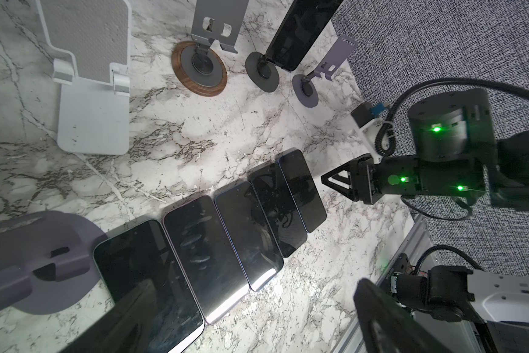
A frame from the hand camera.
How long is the dark phone located at x=267, y=179 in actual size?
A. 6.8 cm
B. 14.5 cm
B.

What's the depth of the dark phone located at x=267, y=179 in this frame?
A. 35.9 cm
B. 16.6 cm
A.

